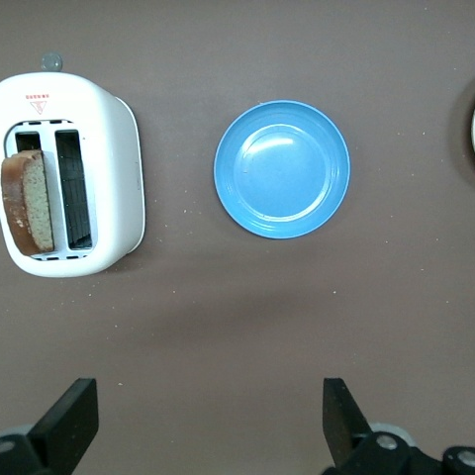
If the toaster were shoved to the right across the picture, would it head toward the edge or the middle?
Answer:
The middle
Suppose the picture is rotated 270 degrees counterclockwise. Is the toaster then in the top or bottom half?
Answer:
Top
